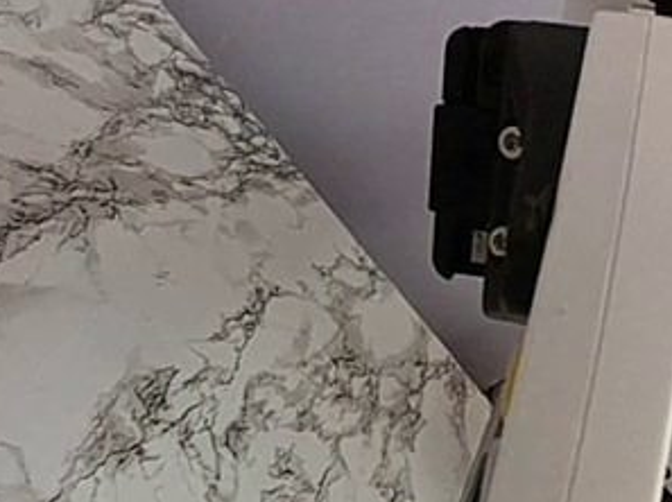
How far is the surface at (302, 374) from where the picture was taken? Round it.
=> It's about 51 centimeters away.
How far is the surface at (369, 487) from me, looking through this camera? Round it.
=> Close to 48 centimeters.
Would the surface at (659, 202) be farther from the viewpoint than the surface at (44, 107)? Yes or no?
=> no
